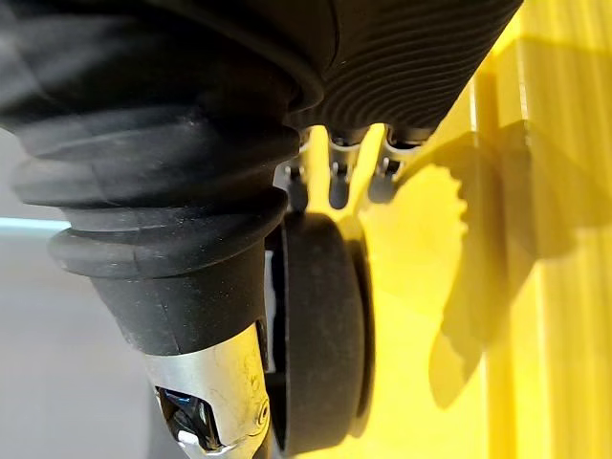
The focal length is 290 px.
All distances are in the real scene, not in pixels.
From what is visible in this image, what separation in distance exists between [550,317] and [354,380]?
0.129 m

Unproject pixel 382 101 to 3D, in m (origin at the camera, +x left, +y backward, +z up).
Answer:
(-0.026, -0.088, 0.043)

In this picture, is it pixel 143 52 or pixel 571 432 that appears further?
pixel 571 432

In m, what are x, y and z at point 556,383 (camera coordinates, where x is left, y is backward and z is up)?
(-0.101, -0.113, -0.056)

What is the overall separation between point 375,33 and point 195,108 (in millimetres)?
43

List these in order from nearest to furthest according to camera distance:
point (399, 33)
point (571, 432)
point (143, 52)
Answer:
point (143, 52) < point (399, 33) < point (571, 432)

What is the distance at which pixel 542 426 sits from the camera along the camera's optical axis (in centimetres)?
11.4

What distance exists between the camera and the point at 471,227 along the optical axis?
13.5 centimetres

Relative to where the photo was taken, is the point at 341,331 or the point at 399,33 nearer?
the point at 399,33

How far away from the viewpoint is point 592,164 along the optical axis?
0.112 meters

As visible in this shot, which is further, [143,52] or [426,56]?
[426,56]

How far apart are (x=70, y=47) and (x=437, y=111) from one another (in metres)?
0.098

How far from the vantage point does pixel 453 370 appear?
0.478ft

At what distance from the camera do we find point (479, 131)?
0.433 feet

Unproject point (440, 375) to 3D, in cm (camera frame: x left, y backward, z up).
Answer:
(-7.5, -15.3, -7.1)

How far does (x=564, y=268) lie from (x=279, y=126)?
0.412 feet

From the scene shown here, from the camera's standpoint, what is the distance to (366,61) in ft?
0.229

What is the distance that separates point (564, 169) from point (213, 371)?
0.484 ft

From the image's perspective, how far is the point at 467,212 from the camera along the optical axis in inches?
5.37

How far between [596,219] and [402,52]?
4.22 inches

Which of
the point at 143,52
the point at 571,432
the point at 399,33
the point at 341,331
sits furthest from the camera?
the point at 341,331

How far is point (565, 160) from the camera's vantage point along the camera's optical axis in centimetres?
11.5

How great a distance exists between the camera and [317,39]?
0.055 m
